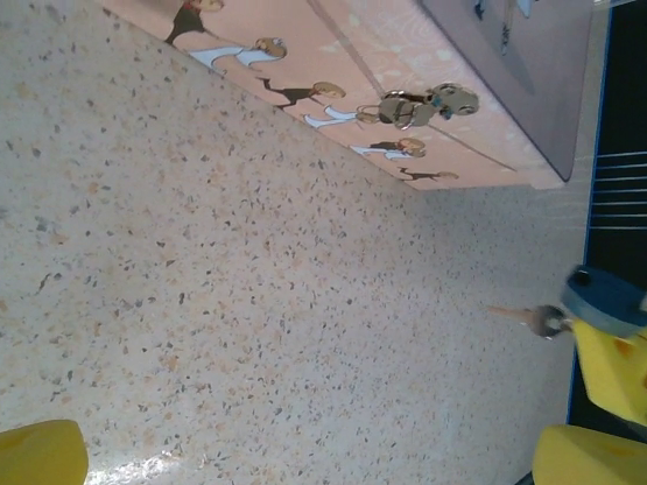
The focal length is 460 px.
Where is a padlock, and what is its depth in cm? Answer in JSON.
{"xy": [603, 301], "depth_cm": 13.8}
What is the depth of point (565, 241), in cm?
56.5
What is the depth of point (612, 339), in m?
0.150
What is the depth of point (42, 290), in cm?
13.5
